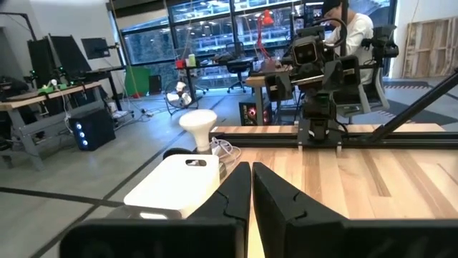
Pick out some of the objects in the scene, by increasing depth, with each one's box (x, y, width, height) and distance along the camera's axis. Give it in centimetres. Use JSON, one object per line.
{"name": "white light bulb", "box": [179, 110, 39, 43], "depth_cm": 53.8}
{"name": "white cutting board", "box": [124, 155, 96, 63], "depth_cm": 59.0}
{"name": "white cable", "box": [210, 138, 31, 30], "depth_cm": 72.5}
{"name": "black computer tower", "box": [239, 97, 34, 29], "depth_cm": 253.4}
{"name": "black monitor", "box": [27, 37, 30, 52], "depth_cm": 306.7}
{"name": "black computer tower", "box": [69, 109, 47, 42], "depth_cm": 319.9}
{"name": "black monitor", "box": [50, 36, 41, 43], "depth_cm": 326.2}
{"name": "wooden pallet", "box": [403, 17, 55, 61], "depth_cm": 358.7}
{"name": "black monitor", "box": [82, 38, 28, 21], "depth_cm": 358.8}
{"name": "office chair", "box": [226, 42, 25, 51], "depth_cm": 426.6}
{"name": "green panel", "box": [125, 67, 25, 29], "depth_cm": 501.6}
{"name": "black computer tower", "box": [149, 75, 13, 20], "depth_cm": 512.8}

